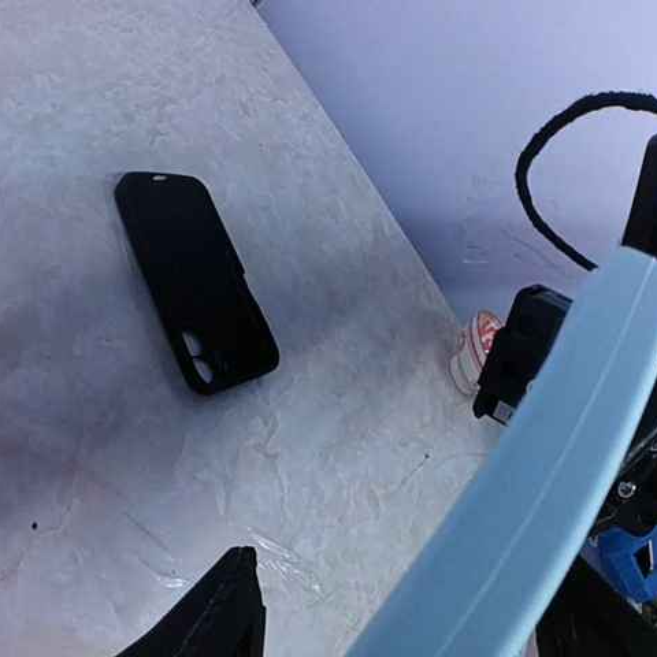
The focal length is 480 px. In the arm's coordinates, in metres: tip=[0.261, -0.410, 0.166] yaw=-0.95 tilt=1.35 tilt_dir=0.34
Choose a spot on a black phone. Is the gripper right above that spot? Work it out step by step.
Black phone: at (218, 331)
Going straight down, the gripper lands at: (120, 603)
Offset right in the image: about 0.012 m
Offset up in the image: about 0.167 m
Image right, in the arm's axes = (cos(yaw), sin(yaw)) = (cos(-0.95), sin(-0.95)) = (0.582, -0.813)
Image up, in the arm's axes = (-sin(yaw), cos(yaw)) = (0.813, 0.582)
Move = offset right * image right + offset up * image up = 0.012 * (0.582, -0.813) + 0.167 * (0.813, 0.582) = (0.143, 0.087) m
New position = tip + move = (0.261, -0.410) + (0.143, 0.087) = (0.404, -0.323) m
Length of the move = sqrt(0.143^2 + 0.087^2) = 0.167 m
Lined up (within 0.02 m)? 0.167 >= 0.02, so no
